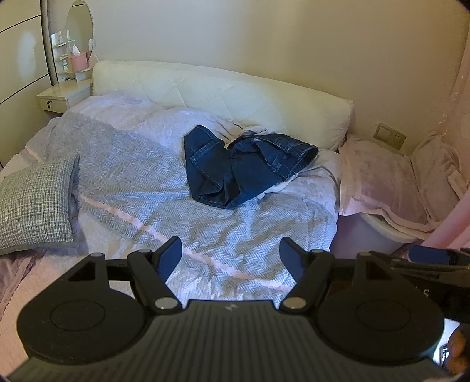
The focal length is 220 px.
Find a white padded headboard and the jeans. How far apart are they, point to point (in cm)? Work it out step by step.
White padded headboard: at (315, 117), depth ≈ 78.5 cm
Jeans: at (224, 178), depth ≈ 66.1 cm
Offset across the image ≈ 43.0 cm
Depth offset = 78.5 − 66.1 = 12.4 cm
Total distance = √(offset across the image² + depth offset²) = √(43.0² + 12.4²) = 44.8 cm
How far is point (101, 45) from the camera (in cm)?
106.1
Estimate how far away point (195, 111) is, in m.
0.857
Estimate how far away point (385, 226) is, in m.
0.639
